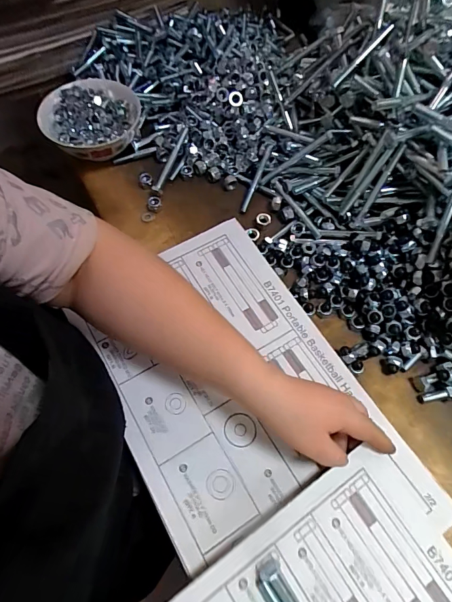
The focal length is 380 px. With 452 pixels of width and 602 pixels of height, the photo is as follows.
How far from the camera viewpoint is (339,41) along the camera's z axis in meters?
0.471

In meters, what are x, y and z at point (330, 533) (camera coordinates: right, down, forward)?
(0.087, 0.194, 0.317)

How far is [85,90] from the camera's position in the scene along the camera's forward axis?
1.740 feet

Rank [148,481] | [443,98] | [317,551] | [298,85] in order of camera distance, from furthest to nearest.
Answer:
[298,85] > [443,98] > [148,481] > [317,551]

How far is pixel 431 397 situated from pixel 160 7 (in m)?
0.690

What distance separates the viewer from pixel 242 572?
0.978ft

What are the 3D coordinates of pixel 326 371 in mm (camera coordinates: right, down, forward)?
(104, 74, 395)

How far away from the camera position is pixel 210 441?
0.359m

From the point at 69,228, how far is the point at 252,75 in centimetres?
39.0

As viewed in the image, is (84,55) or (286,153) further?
(84,55)

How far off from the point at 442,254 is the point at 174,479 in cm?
35.3

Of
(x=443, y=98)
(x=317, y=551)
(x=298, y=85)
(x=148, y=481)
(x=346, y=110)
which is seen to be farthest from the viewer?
(x=298, y=85)

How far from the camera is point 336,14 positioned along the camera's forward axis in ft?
2.064

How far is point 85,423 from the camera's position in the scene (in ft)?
0.878

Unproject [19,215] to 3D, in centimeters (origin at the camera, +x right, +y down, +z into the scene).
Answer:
(-14.0, -5.8, 25.8)

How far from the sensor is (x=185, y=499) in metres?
0.335

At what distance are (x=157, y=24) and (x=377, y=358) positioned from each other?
0.587 metres

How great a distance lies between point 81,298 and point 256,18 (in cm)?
64.2

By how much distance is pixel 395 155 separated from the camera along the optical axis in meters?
0.434

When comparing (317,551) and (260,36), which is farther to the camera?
(260,36)

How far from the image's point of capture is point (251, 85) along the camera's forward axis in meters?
0.535

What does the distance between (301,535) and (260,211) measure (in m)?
0.362

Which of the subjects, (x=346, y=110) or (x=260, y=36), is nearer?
(x=346, y=110)
